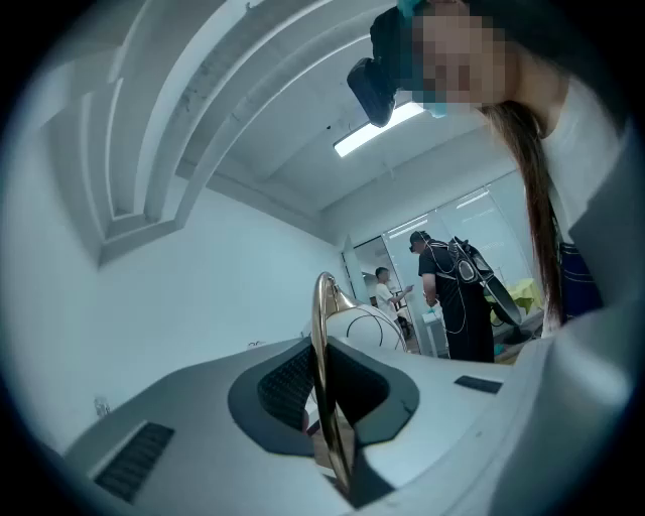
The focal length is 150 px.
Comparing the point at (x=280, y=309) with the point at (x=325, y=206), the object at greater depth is the point at (x=325, y=206).
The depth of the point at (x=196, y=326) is 0.8 m.
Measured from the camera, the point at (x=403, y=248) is 2.5 m away.
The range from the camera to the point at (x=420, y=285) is 2.3 m.
